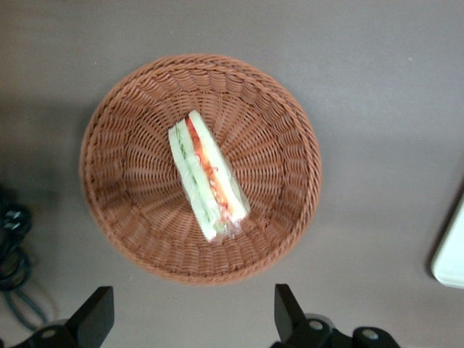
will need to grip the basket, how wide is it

0.291 m

